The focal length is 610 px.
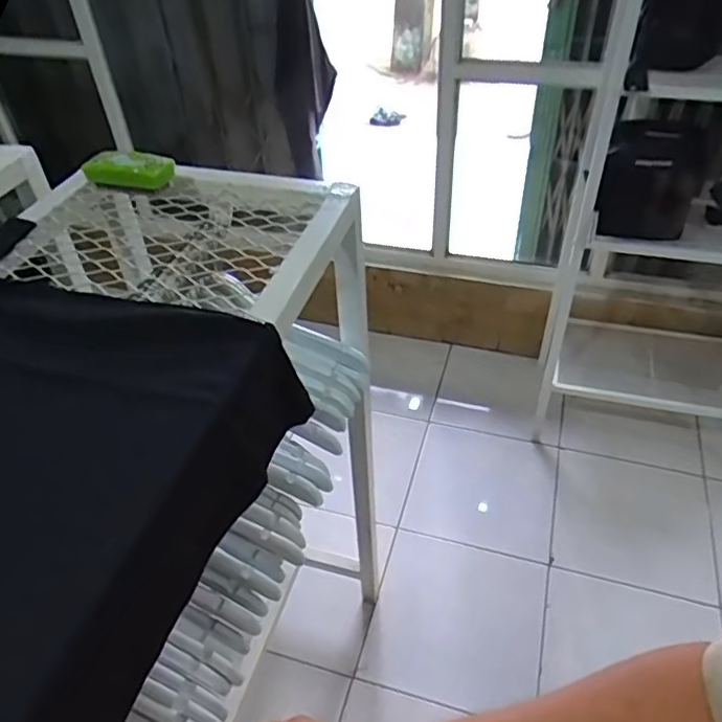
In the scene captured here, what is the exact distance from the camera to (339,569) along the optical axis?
1456 millimetres

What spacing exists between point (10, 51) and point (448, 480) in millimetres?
2089

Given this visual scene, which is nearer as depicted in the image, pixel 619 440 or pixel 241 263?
pixel 241 263

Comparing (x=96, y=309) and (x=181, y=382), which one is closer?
(x=181, y=382)

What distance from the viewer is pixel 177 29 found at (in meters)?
2.12

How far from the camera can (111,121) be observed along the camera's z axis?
1.95 metres

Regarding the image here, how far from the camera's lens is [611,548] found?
163.7 centimetres

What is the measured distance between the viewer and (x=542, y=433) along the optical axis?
1884 millimetres

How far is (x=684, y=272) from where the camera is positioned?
6.126 ft

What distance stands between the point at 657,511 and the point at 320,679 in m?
1.04

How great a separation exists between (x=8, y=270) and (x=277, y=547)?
0.42 metres

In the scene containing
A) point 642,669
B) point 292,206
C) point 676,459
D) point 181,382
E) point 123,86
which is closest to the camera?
point 642,669

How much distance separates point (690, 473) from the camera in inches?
71.73

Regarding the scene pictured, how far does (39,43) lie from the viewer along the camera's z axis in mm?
2115

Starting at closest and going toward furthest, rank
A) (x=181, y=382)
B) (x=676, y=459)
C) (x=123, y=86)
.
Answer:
(x=181, y=382) → (x=676, y=459) → (x=123, y=86)

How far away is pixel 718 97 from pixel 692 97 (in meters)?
0.05

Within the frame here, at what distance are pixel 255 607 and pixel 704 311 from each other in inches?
70.44

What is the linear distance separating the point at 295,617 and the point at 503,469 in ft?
2.55

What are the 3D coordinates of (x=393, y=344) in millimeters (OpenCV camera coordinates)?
(118, -58, 2198)

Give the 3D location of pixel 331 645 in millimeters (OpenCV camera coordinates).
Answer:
(-70, 665, 1437)

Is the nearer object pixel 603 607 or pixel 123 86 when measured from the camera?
pixel 603 607

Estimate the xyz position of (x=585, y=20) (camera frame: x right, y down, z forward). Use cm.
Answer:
(61.3, -93.1, 167.8)

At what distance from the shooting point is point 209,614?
0.64 meters
